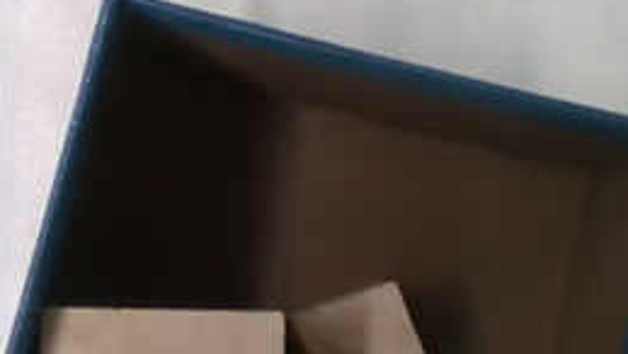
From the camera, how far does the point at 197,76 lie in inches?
12.72

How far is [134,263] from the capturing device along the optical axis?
12.72 inches

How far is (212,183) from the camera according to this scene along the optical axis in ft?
1.078

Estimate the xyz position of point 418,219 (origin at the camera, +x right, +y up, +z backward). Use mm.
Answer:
(31, -13, -334)

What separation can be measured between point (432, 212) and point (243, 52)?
0.084m

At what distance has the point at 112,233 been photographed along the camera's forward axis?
323 millimetres

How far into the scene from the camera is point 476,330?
331 mm

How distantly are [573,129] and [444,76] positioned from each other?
0.036m

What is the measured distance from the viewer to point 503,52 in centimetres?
34.2

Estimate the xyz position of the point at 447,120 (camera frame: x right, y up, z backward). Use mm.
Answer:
(36, 16, -306)

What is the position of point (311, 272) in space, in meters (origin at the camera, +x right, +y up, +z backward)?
(-0.001, -0.029, -0.329)

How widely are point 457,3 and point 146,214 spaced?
0.377 feet

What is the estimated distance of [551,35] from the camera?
34.4 cm

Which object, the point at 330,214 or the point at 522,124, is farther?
the point at 330,214

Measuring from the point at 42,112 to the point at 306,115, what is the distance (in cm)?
8.1

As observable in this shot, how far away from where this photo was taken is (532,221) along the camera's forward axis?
33.7 centimetres

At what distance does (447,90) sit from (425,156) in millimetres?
62

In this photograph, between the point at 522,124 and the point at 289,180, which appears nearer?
the point at 522,124

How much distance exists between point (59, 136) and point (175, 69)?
42 mm

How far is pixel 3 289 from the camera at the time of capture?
1.054 ft
